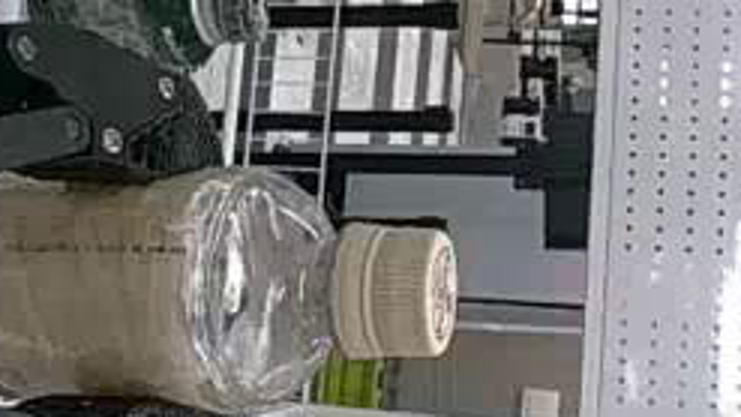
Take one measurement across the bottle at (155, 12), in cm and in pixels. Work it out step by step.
True size ≈ 14.6 cm
Opposite edges: (31, 12), (265, 12)
Apparent size = 265 − 31 = 234 px
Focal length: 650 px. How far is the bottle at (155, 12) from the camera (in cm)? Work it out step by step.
Depth = focal length × true size / apparent size = 650 × 14.6 / 234 = 40.6 cm
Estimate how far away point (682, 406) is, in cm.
53.5
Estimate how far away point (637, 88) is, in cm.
56.0
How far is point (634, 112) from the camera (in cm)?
55.8
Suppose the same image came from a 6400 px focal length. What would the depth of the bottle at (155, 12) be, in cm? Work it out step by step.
Depth = focal length × true size / apparent size = 6400 × 14.6 / 234 = 399.3 cm
